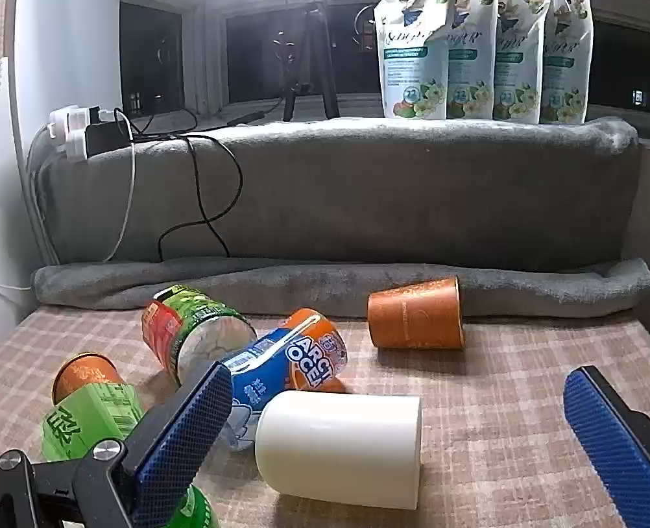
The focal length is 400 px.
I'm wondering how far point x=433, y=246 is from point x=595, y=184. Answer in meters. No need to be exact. ~0.20m.
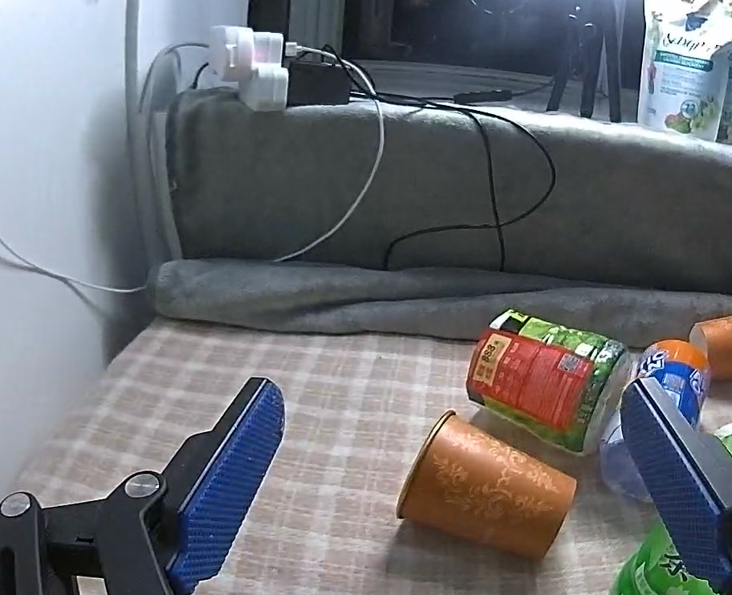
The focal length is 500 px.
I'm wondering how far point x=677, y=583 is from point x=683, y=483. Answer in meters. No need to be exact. ~0.15m.
